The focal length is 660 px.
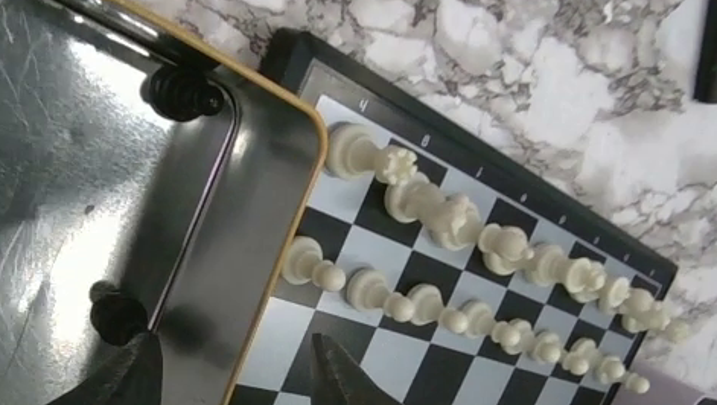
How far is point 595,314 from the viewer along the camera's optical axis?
0.339 metres

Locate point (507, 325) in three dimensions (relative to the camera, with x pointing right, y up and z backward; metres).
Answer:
(0.062, -0.052, -0.285)

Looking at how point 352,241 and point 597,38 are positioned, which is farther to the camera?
point 597,38

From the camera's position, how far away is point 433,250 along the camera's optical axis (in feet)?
0.825

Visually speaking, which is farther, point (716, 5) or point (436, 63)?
point (716, 5)

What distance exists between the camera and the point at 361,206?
0.737 feet

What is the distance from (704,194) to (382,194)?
26.0 centimetres

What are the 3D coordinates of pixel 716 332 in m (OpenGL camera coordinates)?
(0.241, -0.090, -0.478)

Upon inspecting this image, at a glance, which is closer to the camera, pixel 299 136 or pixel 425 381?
pixel 299 136

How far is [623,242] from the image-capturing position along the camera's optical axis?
1.103 ft

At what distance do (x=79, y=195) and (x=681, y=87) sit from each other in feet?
1.000

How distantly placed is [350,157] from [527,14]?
0.114m

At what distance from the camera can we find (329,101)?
205 millimetres

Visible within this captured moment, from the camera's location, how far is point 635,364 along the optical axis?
1.274 feet

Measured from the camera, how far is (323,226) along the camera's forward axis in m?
0.216

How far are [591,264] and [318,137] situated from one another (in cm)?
19.0

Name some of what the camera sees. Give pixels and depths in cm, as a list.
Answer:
- gold tray (285, 151): 17.7 cm

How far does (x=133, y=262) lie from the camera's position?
19.2 centimetres
